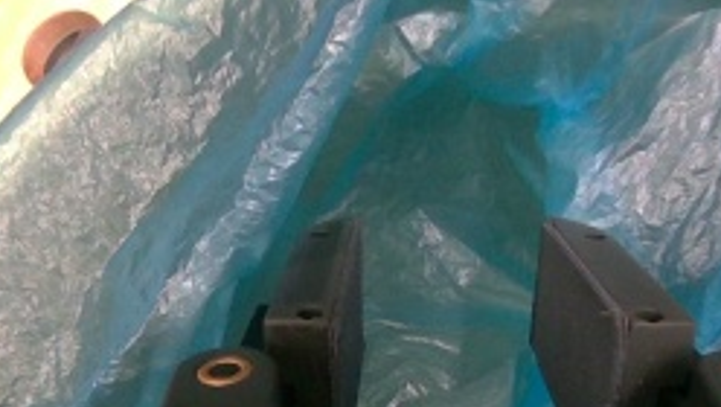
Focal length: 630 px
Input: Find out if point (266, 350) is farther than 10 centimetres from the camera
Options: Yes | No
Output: No
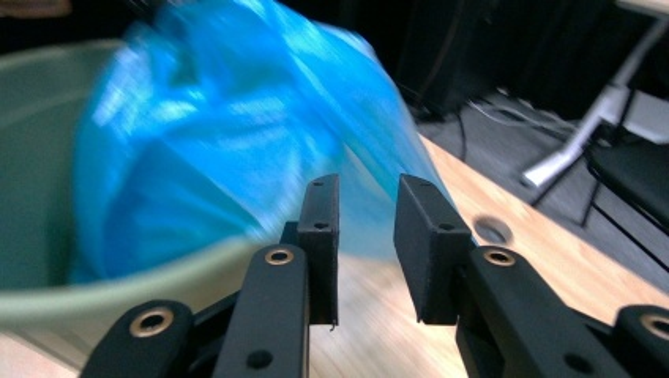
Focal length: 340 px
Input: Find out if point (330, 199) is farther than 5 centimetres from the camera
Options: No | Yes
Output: Yes
